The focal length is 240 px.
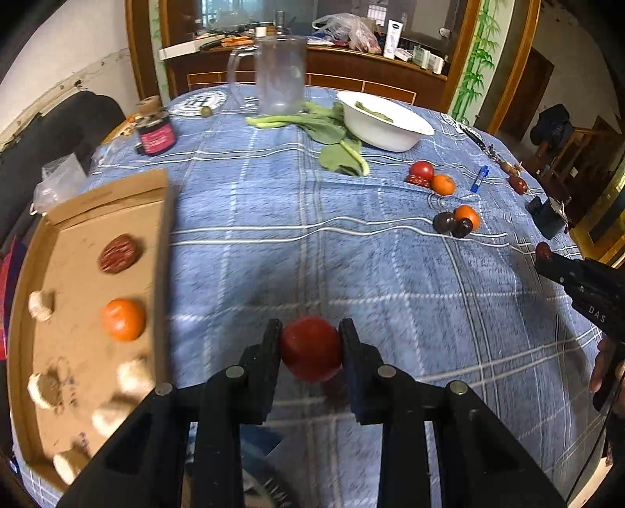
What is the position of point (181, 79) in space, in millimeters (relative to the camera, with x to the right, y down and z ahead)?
(-604, -855, 745)

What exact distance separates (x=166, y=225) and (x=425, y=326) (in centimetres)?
23.6

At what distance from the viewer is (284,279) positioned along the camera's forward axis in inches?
7.13

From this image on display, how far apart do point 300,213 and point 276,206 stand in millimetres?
25

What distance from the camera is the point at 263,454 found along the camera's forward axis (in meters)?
0.11

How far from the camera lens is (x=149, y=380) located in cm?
11.4

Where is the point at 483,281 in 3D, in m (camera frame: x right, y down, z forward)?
(0.182, 0.019, 0.205)

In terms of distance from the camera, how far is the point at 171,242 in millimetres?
196

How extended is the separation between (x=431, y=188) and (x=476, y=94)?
949mm

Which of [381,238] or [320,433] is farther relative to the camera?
[381,238]

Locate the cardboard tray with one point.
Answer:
[74, 270]

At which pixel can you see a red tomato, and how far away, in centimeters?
(311, 349), 9.6 centimeters

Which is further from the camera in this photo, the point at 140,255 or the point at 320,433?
the point at 140,255

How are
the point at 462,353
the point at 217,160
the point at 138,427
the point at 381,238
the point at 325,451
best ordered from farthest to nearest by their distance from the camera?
1. the point at 217,160
2. the point at 381,238
3. the point at 462,353
4. the point at 325,451
5. the point at 138,427

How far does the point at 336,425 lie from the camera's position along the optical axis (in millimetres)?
129

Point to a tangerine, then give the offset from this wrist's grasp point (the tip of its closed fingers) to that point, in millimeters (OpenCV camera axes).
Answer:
(124, 319), offset (-132, 5, -3)

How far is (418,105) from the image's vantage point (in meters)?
0.71

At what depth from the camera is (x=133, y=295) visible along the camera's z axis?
15.9cm

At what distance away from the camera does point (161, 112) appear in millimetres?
247

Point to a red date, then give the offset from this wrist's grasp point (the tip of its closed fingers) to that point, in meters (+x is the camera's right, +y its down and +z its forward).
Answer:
[118, 253], offset (-0.167, -0.043, 0.028)

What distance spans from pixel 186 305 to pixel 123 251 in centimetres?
7.8
